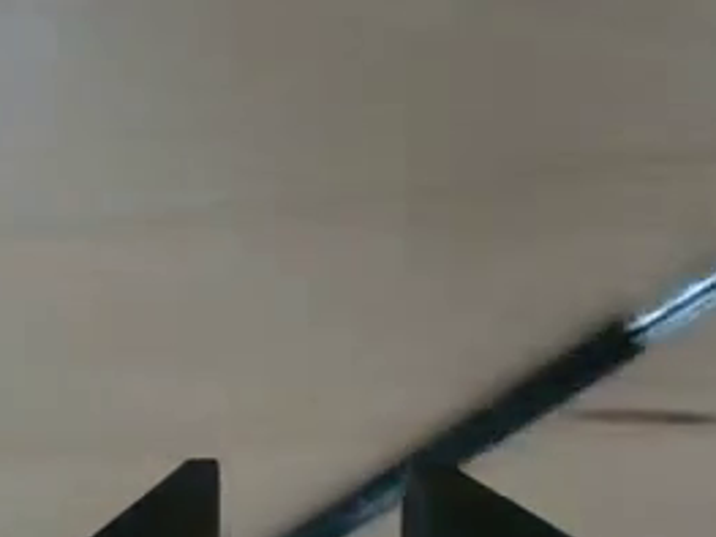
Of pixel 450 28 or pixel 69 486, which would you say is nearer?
pixel 450 28

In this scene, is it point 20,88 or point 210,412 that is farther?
point 210,412

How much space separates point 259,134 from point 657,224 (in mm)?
57

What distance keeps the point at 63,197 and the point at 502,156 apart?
2.61 inches

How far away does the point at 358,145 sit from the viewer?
0.129 meters

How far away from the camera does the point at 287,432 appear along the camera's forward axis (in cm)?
15.0

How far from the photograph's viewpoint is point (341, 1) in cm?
12.1

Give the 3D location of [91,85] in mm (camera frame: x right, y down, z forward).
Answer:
(-39, -27, 128)

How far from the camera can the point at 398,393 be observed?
0.145 m

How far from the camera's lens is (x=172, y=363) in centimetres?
14.6

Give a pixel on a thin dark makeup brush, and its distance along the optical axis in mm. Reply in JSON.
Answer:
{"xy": [559, 374], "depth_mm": 141}

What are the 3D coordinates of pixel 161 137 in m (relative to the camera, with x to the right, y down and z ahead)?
(-0.029, -0.019, 0.130)

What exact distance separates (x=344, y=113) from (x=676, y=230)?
0.161ft

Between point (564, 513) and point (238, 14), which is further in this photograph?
point (564, 513)

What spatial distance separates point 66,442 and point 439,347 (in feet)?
0.230

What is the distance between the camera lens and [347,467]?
5.96 inches

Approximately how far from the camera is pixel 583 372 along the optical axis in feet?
0.460

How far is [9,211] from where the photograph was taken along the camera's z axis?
13.7cm
